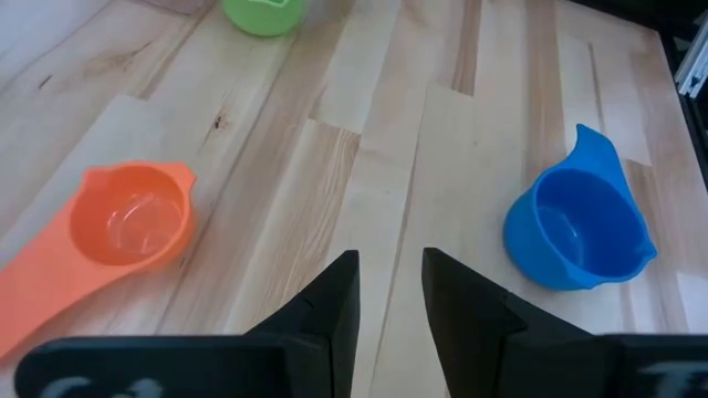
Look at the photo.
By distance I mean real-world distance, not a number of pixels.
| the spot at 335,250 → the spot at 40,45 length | 26.5 centimetres |
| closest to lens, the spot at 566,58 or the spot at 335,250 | the spot at 335,250 |
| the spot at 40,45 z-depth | 26.1 centimetres |
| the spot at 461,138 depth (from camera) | 30.0 centimetres |
